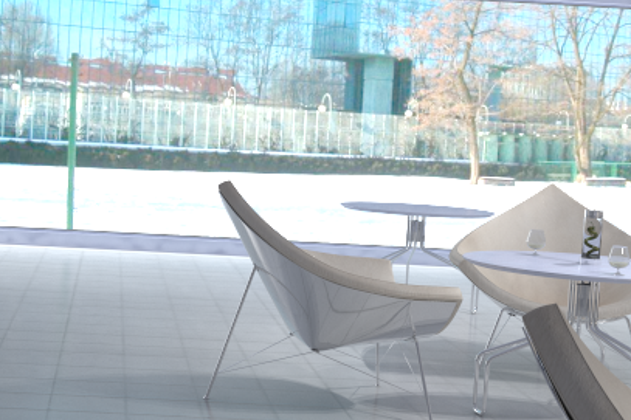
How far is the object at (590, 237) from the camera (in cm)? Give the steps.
Edges: (594, 209), (590, 260)
Physical size ≈ 17.4 cm
Size in pixels = √((594 - 590)² + (260 - 209)²) = 51 px
Focal length ≈ 1370 px
Depth = focal length × physical size / size in pixels = 1370 × 17.4 / 51 = 467.4 cm
